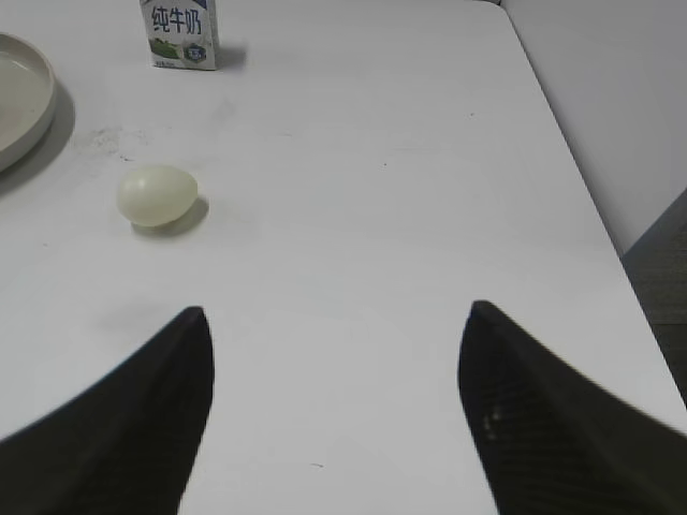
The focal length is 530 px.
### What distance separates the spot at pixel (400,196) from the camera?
44.7 cm

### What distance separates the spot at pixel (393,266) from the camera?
40.2 cm

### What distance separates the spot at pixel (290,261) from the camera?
40.5 cm

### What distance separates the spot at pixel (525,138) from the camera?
49.6 cm

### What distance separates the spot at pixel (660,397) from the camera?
33.8 cm

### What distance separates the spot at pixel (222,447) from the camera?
32.3 cm

